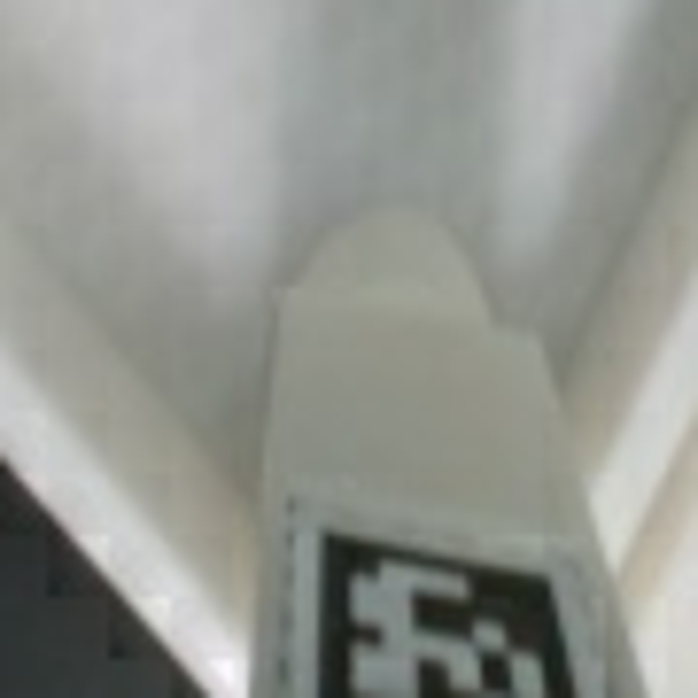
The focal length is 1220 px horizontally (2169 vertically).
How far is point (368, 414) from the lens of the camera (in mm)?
125

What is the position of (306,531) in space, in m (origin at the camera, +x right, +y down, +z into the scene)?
(-0.004, 0.009, 0.106)

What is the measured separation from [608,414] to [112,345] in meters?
0.07

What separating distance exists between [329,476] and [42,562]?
0.08 metres

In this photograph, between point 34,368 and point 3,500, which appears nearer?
point 34,368

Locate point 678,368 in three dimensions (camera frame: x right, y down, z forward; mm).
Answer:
(40, 1, 149)

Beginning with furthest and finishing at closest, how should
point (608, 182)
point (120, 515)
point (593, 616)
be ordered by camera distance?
point (608, 182) → point (120, 515) → point (593, 616)

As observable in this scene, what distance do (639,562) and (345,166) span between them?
51 mm

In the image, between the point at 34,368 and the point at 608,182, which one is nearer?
the point at 34,368

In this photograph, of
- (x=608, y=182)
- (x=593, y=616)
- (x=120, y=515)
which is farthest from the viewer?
(x=608, y=182)

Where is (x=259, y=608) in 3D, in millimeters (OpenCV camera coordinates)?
(-7, 12, 96)

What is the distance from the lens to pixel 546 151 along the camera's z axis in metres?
0.17

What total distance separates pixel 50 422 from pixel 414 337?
4.5 cm

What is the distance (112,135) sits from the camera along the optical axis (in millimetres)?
170

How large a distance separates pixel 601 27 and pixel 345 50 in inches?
1.38

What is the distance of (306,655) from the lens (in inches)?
3.61

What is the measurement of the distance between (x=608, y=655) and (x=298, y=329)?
5.3cm

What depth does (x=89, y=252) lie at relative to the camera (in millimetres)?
172

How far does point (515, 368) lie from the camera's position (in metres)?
0.14

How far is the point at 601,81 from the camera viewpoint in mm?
170

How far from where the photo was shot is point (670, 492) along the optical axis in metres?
0.15

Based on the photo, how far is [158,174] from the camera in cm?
17.1
